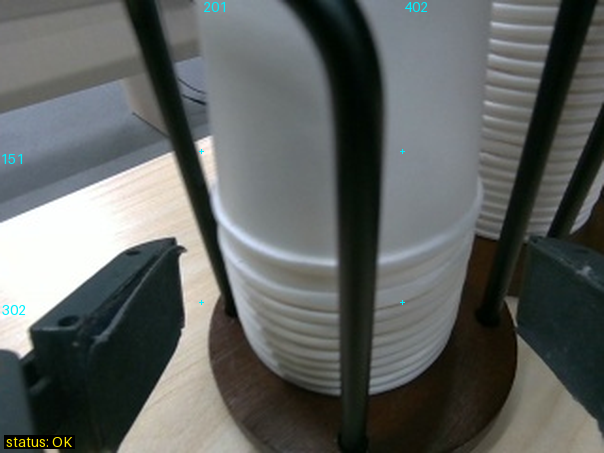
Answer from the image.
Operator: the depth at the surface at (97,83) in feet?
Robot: 4.5 ft.
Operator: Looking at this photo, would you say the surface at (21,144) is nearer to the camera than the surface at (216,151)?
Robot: No.
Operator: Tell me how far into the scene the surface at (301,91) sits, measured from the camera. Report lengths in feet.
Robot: 0.2 ft.
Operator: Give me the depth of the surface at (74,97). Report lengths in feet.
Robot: 7.2 ft.
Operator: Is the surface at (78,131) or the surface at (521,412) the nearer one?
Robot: The surface at (521,412).
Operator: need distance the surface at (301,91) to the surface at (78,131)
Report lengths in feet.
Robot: 6.8 ft.
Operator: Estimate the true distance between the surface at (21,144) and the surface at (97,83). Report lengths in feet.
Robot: 2.2 ft.
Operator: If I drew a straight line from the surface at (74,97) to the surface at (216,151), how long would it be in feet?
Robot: 8.2 ft.
